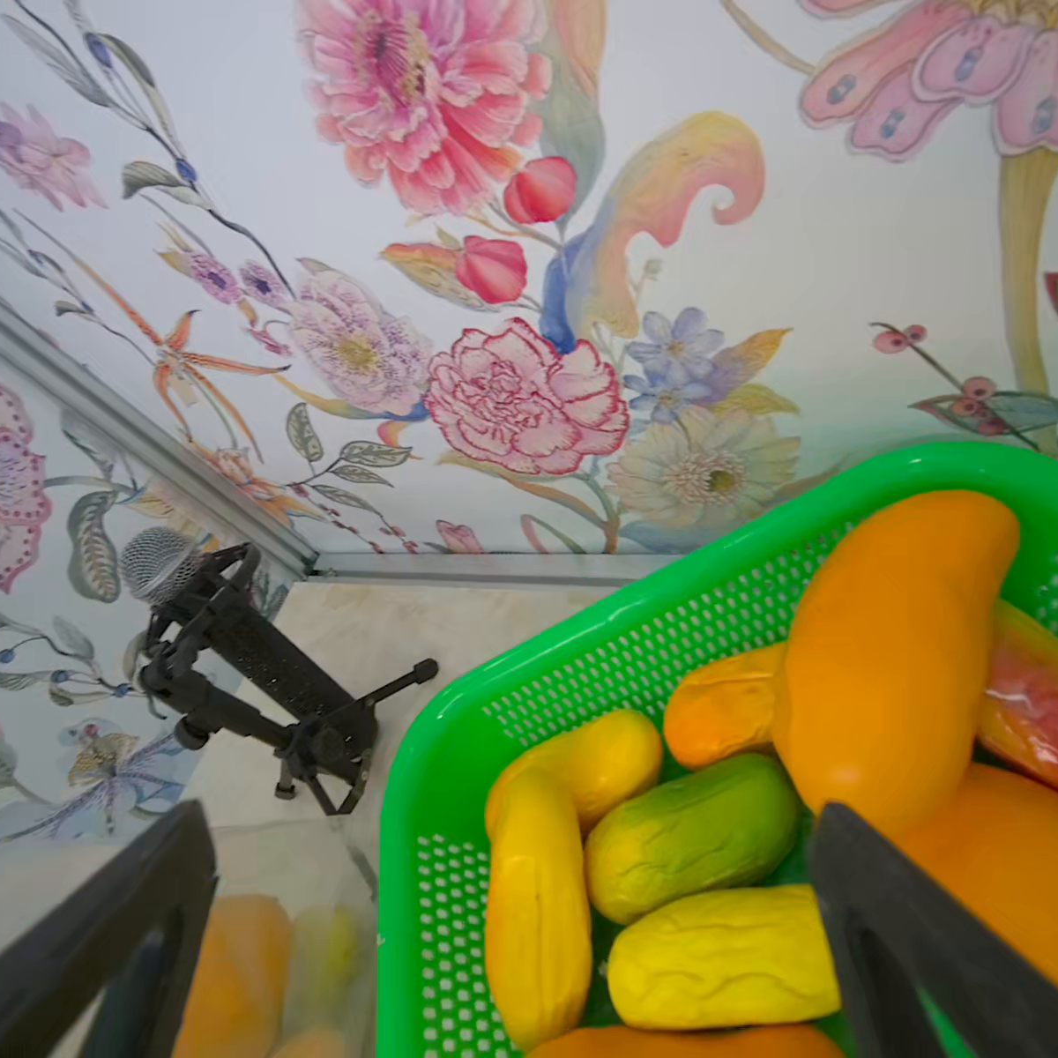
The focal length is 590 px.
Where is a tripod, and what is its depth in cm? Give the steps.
Pixel: (325, 740)
Opposite edges: (154, 605), (374, 744)
Size in pixels = sqrt((374 - 154)^2 + (744 - 605)^2) = 260 px
Physical size ≈ 18.8 cm
Distance = focal length * physical size / size in pixels = 590 * 18.8 / 260 = 42.7 cm
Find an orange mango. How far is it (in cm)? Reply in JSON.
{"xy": [890, 641], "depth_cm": 23.8}
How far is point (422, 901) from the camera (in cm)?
31.1
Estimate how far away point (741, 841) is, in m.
0.28
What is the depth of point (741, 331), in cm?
29.5
